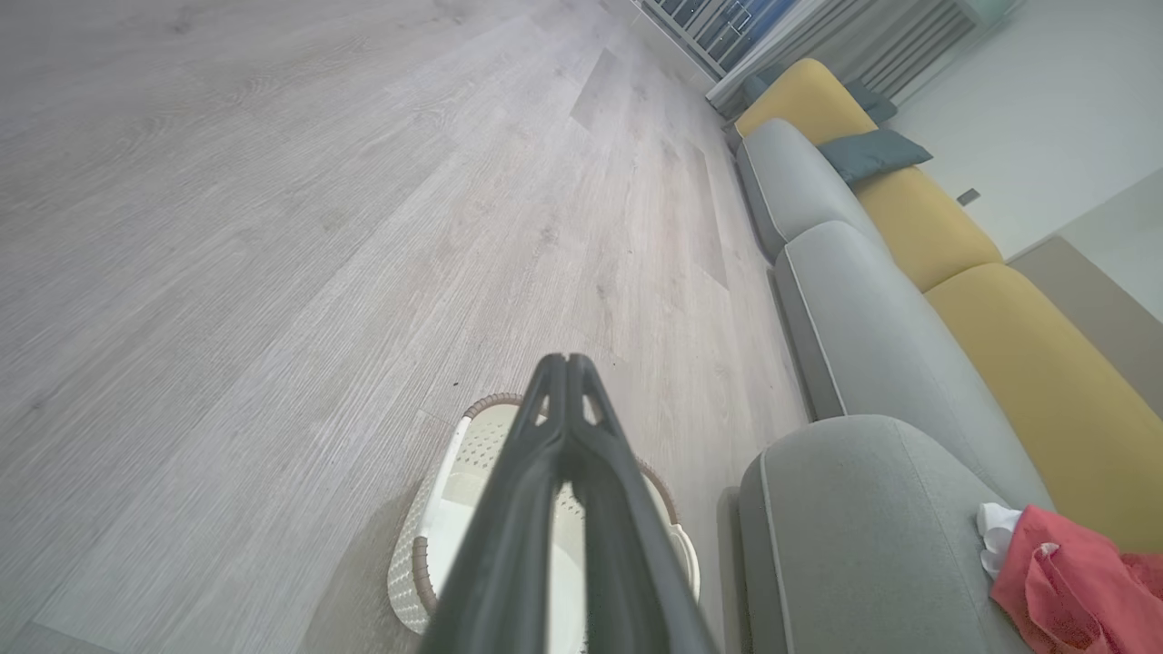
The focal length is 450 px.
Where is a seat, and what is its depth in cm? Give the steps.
Location: (864, 536)
Opposite edges: (739, 534), (977, 534)
Apparent size = 977 − 739 = 238 px
Actual size ≈ 33.2 cm
Distance = focal length × actual size / apparent size = 450 × 33.2 / 238 = 62.8 cm
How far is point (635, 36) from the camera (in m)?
3.26
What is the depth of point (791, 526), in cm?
67.9
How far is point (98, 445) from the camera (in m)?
0.38
